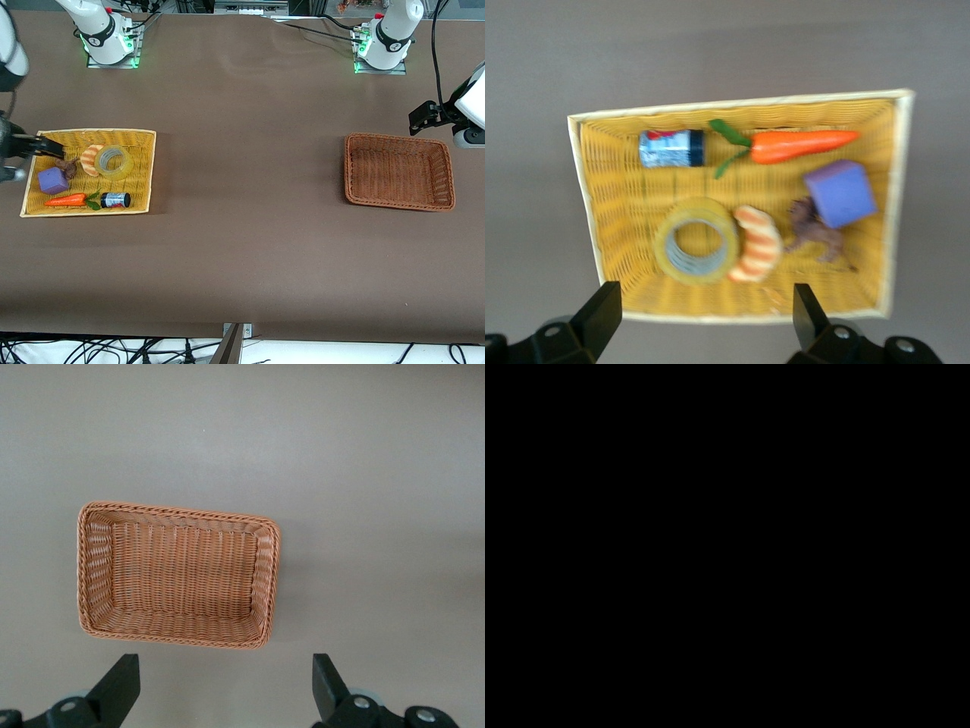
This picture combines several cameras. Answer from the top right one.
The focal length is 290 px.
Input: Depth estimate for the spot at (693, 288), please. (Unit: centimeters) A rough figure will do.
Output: 44 cm.
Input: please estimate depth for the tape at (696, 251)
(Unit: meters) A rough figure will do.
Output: 0.45 m.
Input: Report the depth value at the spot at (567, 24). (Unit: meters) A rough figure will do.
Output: 0.38 m.
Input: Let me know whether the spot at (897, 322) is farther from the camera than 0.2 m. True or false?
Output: True.
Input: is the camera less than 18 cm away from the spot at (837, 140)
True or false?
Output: False.
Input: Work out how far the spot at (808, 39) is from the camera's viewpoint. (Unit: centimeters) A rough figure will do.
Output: 37 cm.
